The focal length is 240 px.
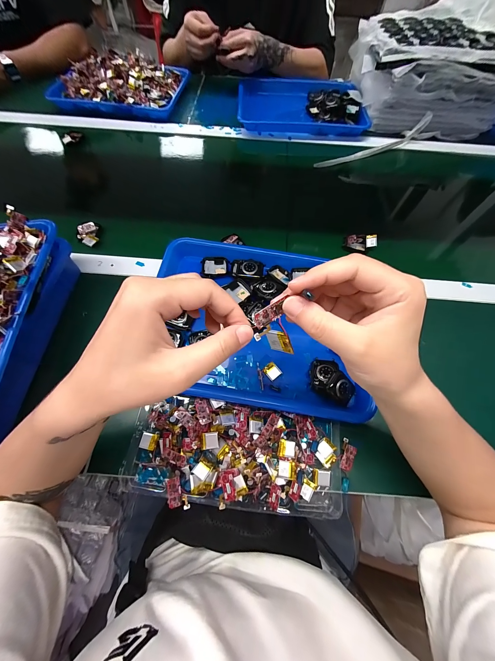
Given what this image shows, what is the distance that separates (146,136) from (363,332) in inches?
32.66

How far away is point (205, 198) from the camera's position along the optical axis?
915 millimetres

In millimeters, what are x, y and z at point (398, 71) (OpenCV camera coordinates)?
(323, -552, 512)

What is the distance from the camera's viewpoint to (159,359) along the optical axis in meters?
0.134

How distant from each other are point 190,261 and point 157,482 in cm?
31.8

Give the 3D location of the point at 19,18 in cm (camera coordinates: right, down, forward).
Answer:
(-68.4, -93.7, 72.1)

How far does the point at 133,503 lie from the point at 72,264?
446mm

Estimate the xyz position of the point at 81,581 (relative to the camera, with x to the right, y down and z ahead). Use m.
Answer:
(-0.436, 0.656, 0.628)

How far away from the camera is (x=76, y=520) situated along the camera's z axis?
68.9 centimetres

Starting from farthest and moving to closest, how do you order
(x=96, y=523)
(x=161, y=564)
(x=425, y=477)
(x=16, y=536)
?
(x=96, y=523) → (x=161, y=564) → (x=425, y=477) → (x=16, y=536)

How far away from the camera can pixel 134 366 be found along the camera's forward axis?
130 mm

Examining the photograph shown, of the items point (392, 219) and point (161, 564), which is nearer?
point (161, 564)

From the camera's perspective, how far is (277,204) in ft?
3.243

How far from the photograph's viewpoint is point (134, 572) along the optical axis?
0.344m

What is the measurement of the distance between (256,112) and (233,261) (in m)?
0.526

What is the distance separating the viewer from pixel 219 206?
0.954 meters

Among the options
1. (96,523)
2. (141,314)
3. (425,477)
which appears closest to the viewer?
(141,314)

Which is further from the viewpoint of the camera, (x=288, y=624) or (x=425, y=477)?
(x=425, y=477)

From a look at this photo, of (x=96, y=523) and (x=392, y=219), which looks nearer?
(x=96, y=523)

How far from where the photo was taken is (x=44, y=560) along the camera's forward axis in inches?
8.08

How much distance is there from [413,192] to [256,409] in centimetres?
167.1

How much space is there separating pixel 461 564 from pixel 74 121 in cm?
106.4

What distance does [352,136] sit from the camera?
59.9 centimetres
